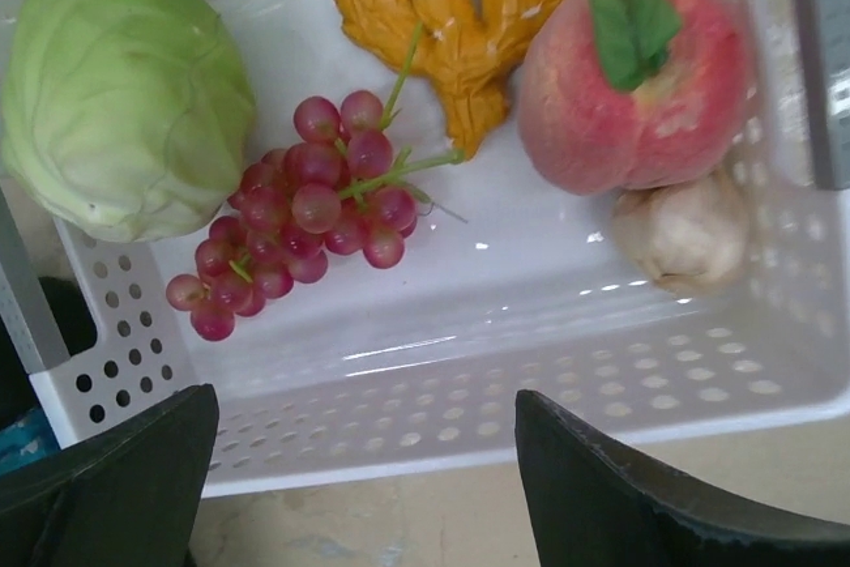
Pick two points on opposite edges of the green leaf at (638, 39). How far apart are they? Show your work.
True size ~ 2.0 cm
Edges: (594, 39), (670, 39)
Size in pixels = 670 - 594 = 76 px
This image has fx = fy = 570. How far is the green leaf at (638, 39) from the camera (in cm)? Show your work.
Depth = focal length * true size / size in pixels = 570 * 2.0 / 76 = 15.0 cm
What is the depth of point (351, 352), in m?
0.29
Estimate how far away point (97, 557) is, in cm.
8.7
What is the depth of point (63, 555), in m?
0.08
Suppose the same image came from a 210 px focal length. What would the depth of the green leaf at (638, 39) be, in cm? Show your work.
Depth = focal length * true size / size in pixels = 210 * 2.0 / 76 = 5.5 cm
